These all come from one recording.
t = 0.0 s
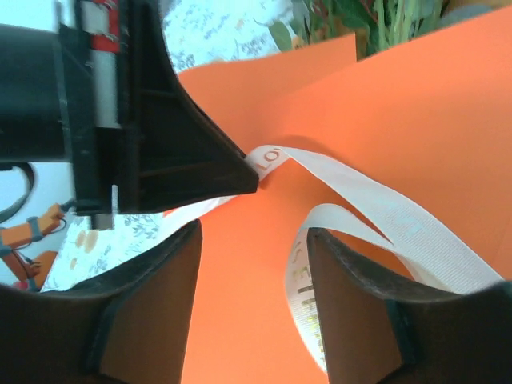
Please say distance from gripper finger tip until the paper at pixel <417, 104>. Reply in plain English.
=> The distance from the fingertips to the paper at pixel <417, 104> is 10.1 cm.
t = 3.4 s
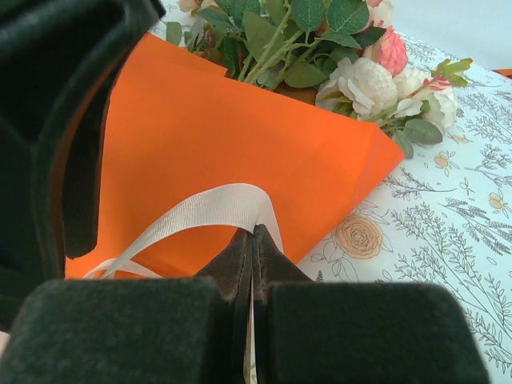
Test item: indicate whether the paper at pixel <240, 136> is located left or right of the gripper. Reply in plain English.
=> With respect to the fingers, the paper at pixel <240, 136> is located on the left.
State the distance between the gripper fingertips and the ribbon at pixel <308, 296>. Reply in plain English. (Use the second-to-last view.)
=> Straight-line range from the fingertips to the ribbon at pixel <308, 296>: 4.6 cm.
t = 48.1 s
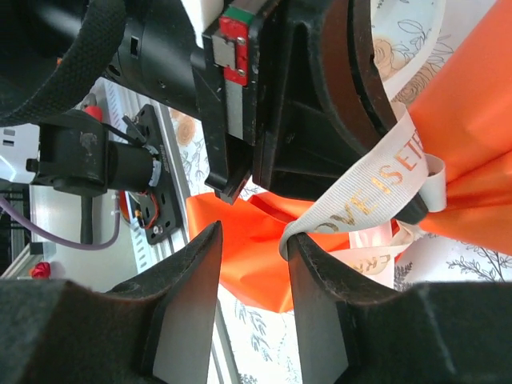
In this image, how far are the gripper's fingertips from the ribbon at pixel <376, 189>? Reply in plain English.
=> The ribbon at pixel <376, 189> sits 5.9 cm from the gripper's fingertips.
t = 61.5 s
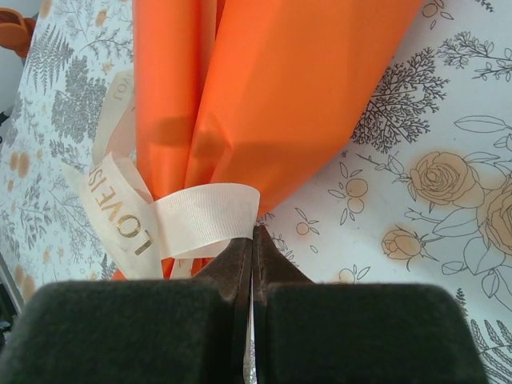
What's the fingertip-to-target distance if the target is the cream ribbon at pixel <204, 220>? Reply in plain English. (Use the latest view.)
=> The straight-line distance between the gripper tips and the cream ribbon at pixel <204, 220> is 3.2 cm.
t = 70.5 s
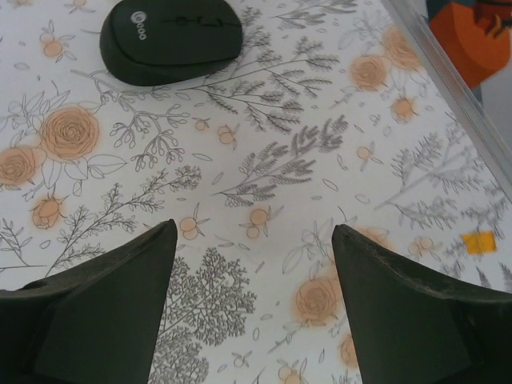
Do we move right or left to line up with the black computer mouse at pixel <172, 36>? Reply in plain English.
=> The black computer mouse at pixel <172, 36> lies to the gripper's left.
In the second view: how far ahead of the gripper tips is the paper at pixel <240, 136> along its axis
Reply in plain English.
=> The forward offset of the paper at pixel <240, 136> from the gripper's fingertips along the gripper's pointing direction is 8.9 cm.
